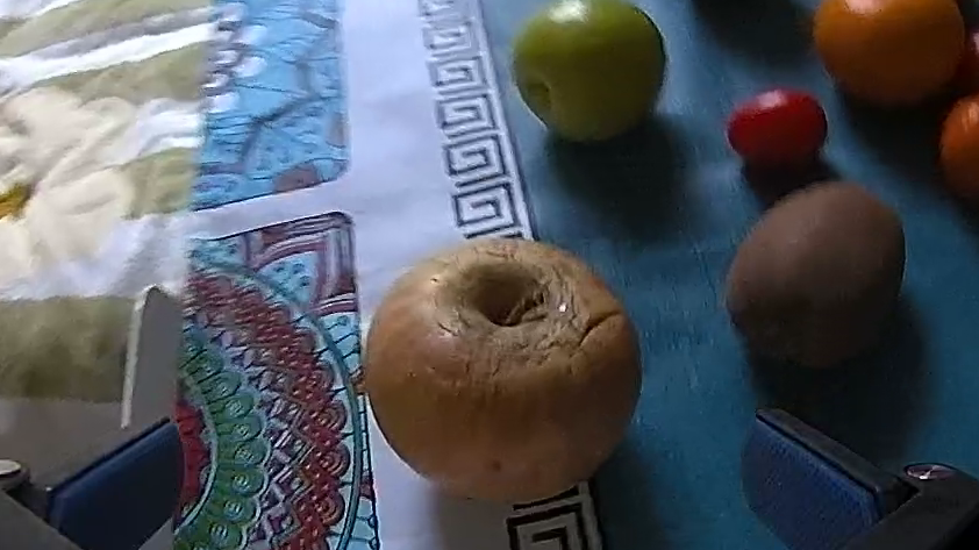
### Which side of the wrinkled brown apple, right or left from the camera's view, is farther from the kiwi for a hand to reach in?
left

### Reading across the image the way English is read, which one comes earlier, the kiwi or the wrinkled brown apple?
the wrinkled brown apple

